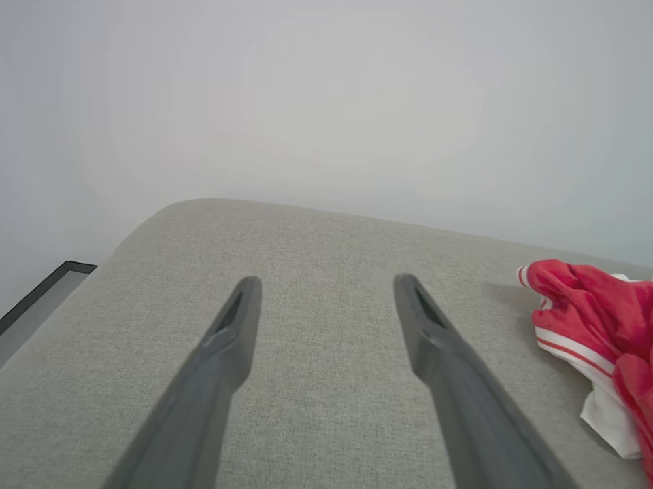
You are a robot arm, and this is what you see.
Point (504, 184) has a depth from the camera of 0.60 meters.
From the lens, point (10, 385) is about 0.25 meters away.
Taking depth into account, point (413, 244) and point (60, 276) are 0.91 meters apart.
